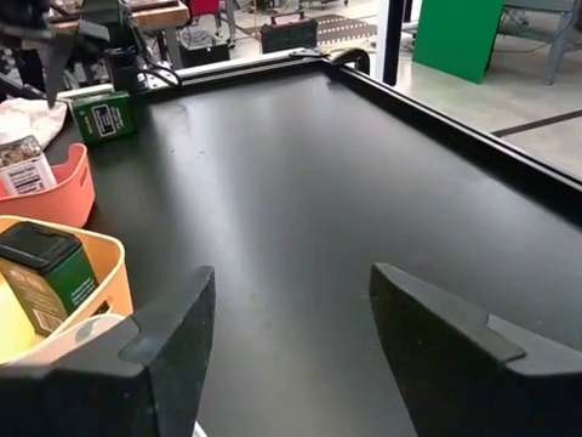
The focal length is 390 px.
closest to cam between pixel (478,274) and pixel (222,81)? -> pixel (478,274)
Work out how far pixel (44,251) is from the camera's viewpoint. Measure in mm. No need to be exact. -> 227
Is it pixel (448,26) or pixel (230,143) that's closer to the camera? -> pixel (230,143)
